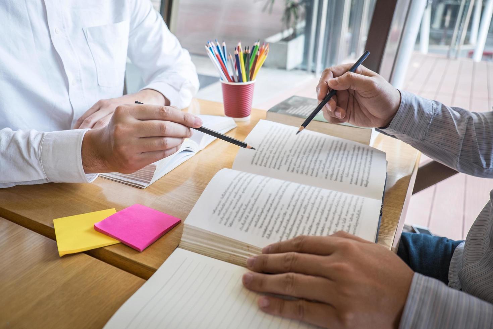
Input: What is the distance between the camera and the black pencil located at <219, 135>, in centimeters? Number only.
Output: 55.6
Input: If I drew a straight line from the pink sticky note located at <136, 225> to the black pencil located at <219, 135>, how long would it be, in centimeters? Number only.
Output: 14.4
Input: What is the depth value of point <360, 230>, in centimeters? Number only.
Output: 46.1
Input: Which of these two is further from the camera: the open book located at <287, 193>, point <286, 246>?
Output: open book located at <287, 193>
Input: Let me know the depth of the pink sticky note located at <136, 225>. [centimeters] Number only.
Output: 49.9
